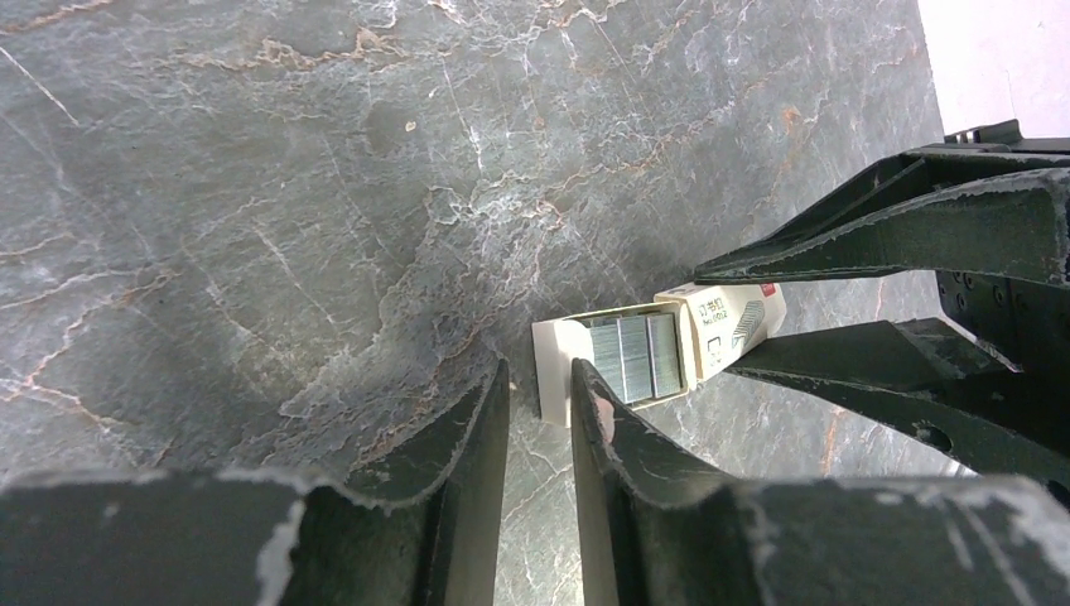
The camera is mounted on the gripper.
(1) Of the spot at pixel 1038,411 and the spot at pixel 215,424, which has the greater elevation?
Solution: The spot at pixel 1038,411.
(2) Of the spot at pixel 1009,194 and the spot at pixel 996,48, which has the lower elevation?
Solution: The spot at pixel 996,48.
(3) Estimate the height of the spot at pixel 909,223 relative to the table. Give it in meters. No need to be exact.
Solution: 0.08 m.
